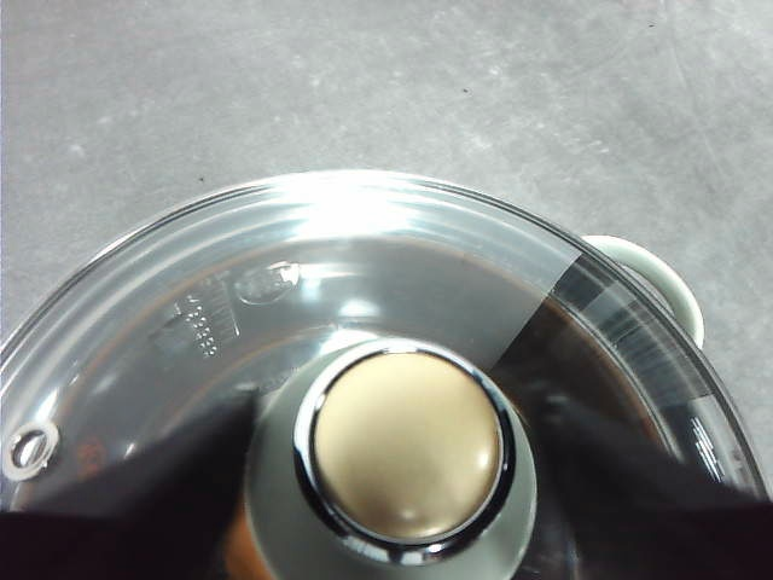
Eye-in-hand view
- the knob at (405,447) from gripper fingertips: 0.9 inches
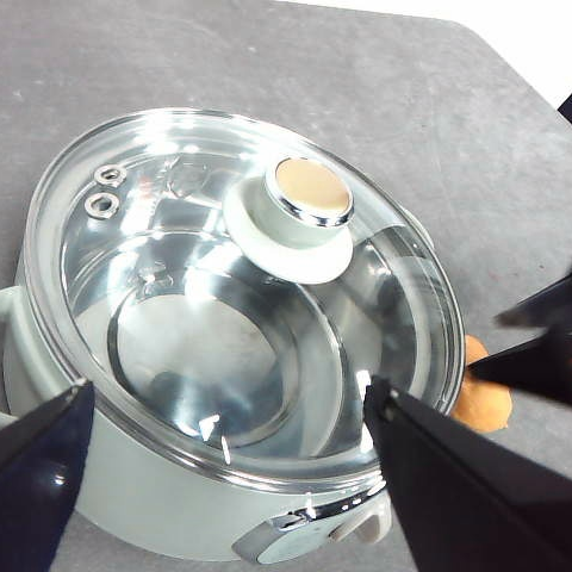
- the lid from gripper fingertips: 11.1 inches
